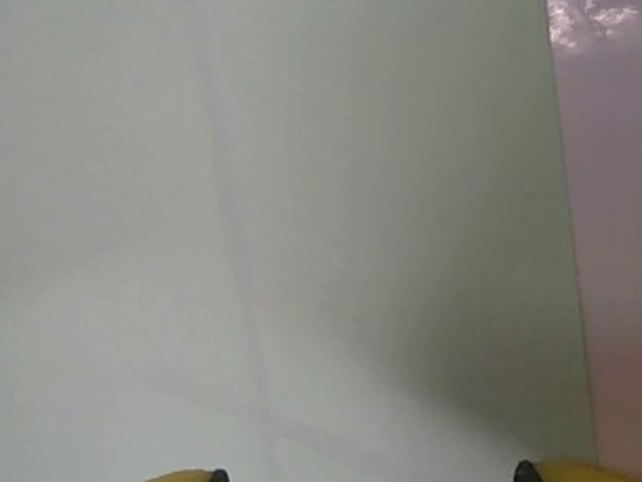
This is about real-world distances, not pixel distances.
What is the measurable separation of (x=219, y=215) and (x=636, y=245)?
69 mm

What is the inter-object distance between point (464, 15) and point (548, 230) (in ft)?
0.078

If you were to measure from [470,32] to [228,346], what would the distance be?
72 millimetres

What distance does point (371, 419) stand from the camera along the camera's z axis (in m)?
0.114

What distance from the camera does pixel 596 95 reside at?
3.00 inches

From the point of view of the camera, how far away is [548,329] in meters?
0.088

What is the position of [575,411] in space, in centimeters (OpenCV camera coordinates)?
(2.7, 1.8, 8.8)

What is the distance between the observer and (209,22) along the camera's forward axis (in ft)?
0.386

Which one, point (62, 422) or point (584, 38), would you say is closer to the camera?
point (584, 38)

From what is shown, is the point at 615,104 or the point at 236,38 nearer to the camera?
the point at 615,104

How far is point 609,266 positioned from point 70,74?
110mm

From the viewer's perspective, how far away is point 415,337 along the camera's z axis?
10.3 cm

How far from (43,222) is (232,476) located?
0.072m

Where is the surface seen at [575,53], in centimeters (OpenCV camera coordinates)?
(2.4, -1.8, 7.7)

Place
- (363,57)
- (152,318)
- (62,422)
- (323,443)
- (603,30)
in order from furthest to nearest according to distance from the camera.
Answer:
(62,422), (152,318), (323,443), (363,57), (603,30)

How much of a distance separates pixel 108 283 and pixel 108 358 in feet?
0.060

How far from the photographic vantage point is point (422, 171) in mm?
95

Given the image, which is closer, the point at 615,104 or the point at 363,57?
the point at 615,104

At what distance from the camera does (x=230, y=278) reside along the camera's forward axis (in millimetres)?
131

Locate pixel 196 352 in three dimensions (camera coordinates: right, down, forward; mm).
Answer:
(-21, 19, 145)

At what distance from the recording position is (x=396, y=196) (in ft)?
0.325

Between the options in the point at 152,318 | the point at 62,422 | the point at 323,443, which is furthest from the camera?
the point at 62,422

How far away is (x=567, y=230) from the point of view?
0.270ft
